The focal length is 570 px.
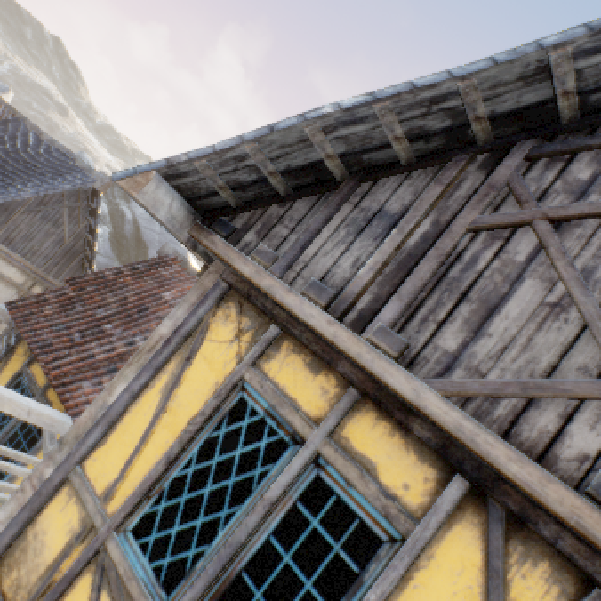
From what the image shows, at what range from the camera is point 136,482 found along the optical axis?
406cm

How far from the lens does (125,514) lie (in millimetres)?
3940

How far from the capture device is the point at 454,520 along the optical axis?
122 inches

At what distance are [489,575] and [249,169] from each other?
2.83 metres

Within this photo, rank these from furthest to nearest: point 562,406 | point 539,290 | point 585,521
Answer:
point 539,290 → point 562,406 → point 585,521

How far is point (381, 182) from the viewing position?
3999 mm

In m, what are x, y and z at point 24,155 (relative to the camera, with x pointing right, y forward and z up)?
(-7.96, 15.41, 4.19)

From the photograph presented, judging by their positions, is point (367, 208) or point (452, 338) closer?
point (452, 338)

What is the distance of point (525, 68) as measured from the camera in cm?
319

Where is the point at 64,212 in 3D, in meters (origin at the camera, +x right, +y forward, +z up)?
(-6.30, 14.56, 2.38)

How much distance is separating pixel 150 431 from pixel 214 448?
1.91 feet

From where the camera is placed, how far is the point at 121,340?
9945 millimetres

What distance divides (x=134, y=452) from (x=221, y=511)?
2.87ft

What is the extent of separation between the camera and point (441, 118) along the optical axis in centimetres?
355

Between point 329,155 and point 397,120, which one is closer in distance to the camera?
point 397,120

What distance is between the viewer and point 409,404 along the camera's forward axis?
321cm

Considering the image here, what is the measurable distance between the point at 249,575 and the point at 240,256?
2.03 meters

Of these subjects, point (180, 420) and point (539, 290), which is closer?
point (539, 290)

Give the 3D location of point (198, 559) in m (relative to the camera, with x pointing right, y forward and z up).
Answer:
(-0.64, 3.61, -1.54)

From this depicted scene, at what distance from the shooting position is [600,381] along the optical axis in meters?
2.83

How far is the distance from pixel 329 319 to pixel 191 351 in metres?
1.30

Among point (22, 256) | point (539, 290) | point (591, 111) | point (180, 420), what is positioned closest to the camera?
point (539, 290)

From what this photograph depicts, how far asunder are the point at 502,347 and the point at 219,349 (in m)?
2.03
